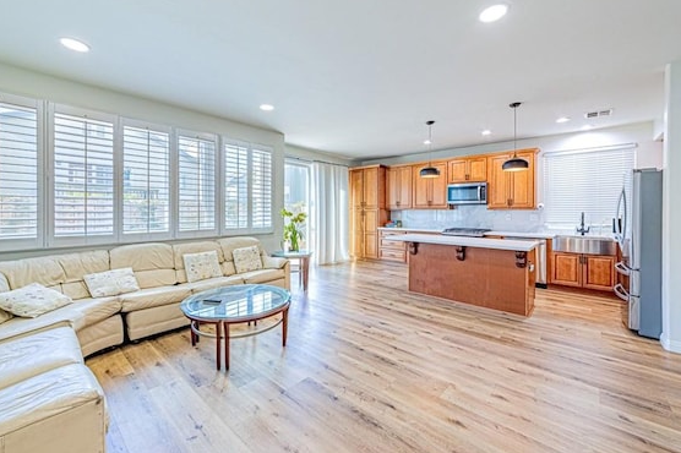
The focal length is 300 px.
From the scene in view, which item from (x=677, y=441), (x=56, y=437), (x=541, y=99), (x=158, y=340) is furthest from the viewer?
(x=541, y=99)

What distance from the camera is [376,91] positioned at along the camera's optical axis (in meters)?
3.42

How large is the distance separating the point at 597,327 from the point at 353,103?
387cm

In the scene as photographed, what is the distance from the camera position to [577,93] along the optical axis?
3563 millimetres

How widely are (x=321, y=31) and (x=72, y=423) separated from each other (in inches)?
107

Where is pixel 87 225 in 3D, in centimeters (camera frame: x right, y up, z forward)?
(-281, 2, 316)

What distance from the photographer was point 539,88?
341 cm

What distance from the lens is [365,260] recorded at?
25.9ft

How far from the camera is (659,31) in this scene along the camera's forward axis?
2309 mm

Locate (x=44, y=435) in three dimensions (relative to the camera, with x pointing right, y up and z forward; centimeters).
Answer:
(-121, -85, 118)

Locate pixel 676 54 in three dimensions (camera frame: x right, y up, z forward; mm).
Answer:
(2935, 1517, 2672)

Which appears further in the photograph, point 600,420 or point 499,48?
point 499,48

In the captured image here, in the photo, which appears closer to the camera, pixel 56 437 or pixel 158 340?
pixel 56 437

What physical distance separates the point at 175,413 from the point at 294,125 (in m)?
4.06

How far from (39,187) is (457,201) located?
6.68 metres

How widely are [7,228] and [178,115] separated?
216 centimetres

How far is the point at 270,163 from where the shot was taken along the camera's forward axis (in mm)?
5077

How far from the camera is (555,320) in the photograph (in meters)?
3.73

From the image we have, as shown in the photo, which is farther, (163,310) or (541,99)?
(541,99)

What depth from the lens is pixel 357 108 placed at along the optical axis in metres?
4.01

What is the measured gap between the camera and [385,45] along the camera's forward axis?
95.7 inches

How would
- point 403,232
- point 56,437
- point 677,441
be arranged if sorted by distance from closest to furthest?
point 56,437, point 677,441, point 403,232

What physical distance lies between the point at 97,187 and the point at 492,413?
4250 millimetres
